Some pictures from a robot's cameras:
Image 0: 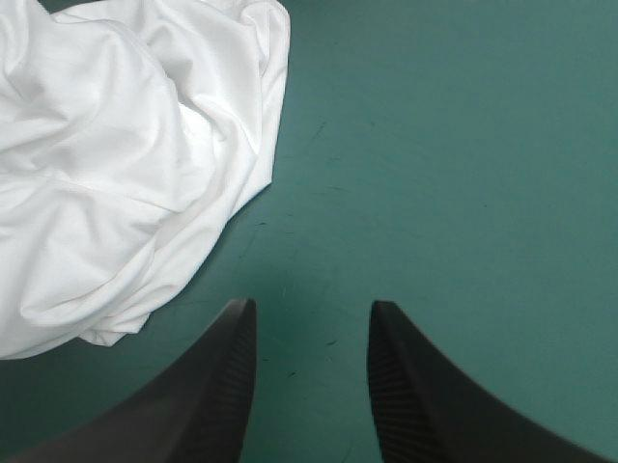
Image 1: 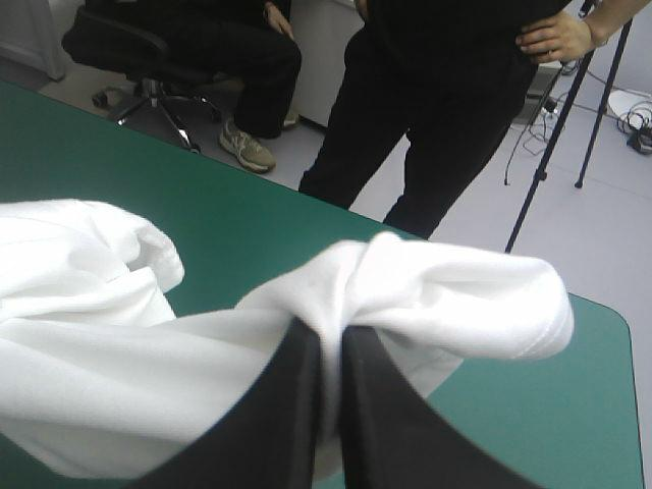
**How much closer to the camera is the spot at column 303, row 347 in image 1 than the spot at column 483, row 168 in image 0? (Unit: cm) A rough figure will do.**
24 cm.

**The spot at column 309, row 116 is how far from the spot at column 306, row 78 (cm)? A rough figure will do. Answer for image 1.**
About 17 cm.

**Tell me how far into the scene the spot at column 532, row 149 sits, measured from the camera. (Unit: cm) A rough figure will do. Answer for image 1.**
About 236 cm.

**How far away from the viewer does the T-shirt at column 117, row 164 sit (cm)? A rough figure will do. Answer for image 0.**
About 28 cm.

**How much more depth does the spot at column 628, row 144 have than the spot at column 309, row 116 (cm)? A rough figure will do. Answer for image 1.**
About 33 cm.

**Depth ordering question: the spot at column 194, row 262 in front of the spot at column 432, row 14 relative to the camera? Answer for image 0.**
Yes.

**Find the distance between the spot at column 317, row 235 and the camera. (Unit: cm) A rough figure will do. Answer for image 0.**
About 33 cm.

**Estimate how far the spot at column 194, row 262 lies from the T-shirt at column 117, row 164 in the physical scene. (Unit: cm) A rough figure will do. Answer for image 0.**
About 7 cm.

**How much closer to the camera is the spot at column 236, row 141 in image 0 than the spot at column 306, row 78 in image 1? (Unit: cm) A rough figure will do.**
174 cm.

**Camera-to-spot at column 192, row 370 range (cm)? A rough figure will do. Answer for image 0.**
About 8 cm.

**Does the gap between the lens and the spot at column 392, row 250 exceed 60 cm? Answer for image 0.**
No.

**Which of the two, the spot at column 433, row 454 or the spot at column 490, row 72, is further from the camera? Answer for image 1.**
The spot at column 490, row 72.

